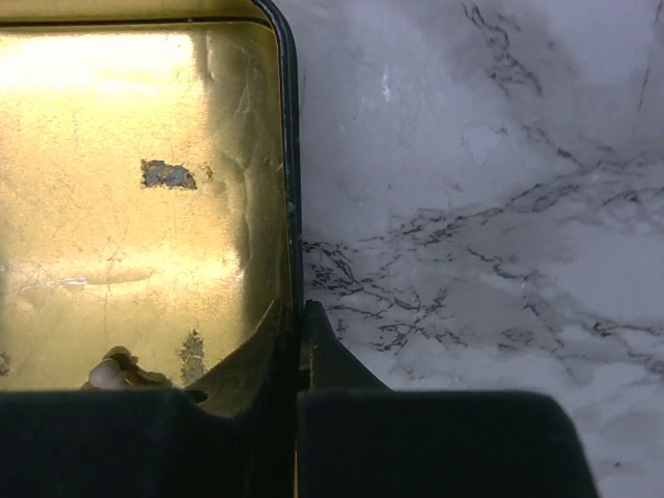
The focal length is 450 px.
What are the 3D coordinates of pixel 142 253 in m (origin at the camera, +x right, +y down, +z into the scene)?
(-0.073, 0.002, 0.171)

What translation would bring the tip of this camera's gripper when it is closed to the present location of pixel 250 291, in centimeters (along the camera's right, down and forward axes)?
(-2.2, -0.3, 3.0)

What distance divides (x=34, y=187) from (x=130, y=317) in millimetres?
60

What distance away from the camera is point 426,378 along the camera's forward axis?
0.648ft

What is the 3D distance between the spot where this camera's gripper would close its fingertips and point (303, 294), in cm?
3.0

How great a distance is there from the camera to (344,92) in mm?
161

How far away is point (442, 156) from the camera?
17.0 centimetres

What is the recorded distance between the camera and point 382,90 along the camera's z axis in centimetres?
16.1

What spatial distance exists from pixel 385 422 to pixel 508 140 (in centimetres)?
16.0

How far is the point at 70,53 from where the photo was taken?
0.15 m

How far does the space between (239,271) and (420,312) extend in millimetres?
76

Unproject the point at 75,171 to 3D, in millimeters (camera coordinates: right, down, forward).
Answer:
(-94, -28, 160)

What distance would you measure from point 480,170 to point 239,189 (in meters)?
0.09

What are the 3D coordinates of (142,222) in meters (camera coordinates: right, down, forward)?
(-0.071, -0.010, 0.167)

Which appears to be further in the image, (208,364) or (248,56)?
(208,364)

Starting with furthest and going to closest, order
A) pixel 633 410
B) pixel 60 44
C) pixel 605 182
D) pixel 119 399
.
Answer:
pixel 633 410, pixel 605 182, pixel 60 44, pixel 119 399

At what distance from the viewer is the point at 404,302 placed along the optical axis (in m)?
0.19

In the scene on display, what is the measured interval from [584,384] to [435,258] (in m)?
0.10

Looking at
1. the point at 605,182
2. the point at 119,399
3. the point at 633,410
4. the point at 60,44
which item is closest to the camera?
the point at 119,399

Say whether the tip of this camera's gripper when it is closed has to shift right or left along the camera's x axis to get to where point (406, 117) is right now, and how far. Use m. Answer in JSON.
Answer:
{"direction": "right", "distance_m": 0.037}

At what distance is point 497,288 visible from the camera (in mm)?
188

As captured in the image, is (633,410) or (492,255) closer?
(492,255)

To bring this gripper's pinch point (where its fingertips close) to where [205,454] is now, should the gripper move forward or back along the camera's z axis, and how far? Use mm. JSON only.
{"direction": "back", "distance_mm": 107}

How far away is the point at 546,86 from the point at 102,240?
0.17 m

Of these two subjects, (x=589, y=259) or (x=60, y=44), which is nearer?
(x=60, y=44)

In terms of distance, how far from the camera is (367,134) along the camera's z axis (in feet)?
0.54

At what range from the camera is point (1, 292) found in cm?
17.2
